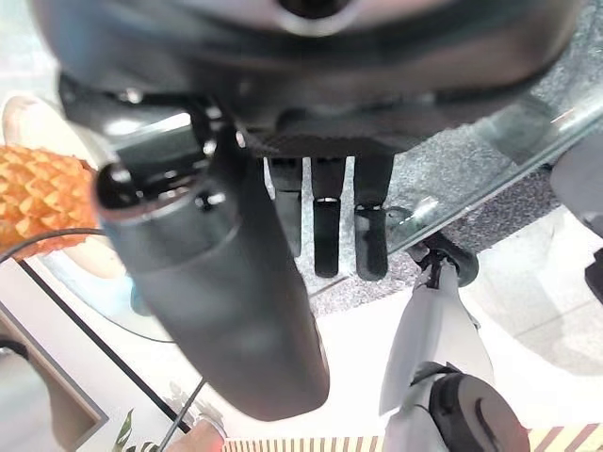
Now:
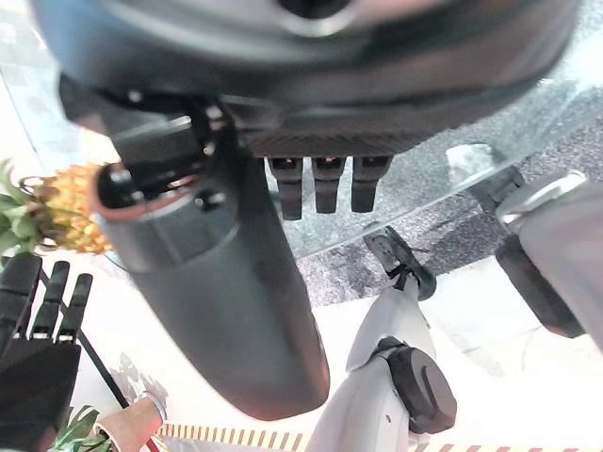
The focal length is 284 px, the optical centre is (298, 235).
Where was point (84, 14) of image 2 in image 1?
on the gripper
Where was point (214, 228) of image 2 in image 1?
on the gripper
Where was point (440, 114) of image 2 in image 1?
on the gripper
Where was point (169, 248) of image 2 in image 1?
on the gripper
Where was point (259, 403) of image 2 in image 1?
on the gripper
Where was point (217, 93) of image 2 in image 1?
on the gripper
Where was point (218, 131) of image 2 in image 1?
on the gripper
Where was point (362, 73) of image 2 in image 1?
on the gripper
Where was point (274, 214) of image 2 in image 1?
on the gripper
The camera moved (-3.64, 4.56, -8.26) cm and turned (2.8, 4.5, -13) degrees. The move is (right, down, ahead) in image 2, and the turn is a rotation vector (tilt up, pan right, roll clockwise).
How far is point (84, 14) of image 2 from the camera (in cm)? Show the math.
Same point in image 1: it moves with the camera, so can't triangulate
Depth by eye ~ 4.3 cm
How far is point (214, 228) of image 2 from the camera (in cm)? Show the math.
Same point in image 1: it moves with the camera, so can't triangulate
Depth by eye ~ 6.1 cm
